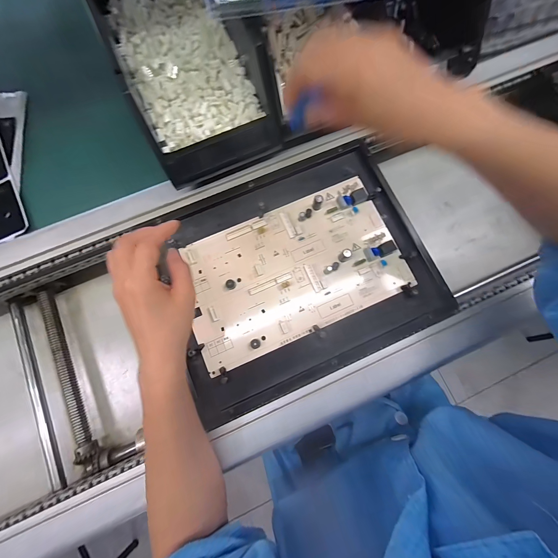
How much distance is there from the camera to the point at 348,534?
225 mm

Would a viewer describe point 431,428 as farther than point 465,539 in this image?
Yes

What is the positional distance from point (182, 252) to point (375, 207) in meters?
0.275

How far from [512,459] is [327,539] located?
0.545 ft

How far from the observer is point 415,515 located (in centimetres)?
17.6

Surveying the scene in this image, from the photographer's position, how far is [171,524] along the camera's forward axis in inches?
9.07

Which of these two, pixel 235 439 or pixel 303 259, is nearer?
pixel 235 439

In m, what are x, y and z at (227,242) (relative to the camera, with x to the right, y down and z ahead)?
(-0.071, -0.049, 0.353)

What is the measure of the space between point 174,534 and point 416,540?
201mm

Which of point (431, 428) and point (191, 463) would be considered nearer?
point (191, 463)

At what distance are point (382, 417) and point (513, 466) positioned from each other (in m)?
0.210

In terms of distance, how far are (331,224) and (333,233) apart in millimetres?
13

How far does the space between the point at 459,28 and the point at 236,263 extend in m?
0.447

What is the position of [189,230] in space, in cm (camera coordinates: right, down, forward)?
(-12.3, -6.6, 35.4)

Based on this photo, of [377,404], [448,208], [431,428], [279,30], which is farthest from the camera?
[448,208]

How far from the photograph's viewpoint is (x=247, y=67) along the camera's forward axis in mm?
322

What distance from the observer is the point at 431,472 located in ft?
0.700

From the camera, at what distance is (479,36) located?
1.122 ft

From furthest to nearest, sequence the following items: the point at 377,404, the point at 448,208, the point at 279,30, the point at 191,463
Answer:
the point at 448,208 → the point at 377,404 → the point at 279,30 → the point at 191,463

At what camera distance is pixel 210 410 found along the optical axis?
0.309 metres

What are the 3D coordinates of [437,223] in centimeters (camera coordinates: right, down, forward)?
(29.7, -10.4, 48.2)

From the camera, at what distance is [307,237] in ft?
1.172

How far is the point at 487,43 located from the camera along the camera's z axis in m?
0.394
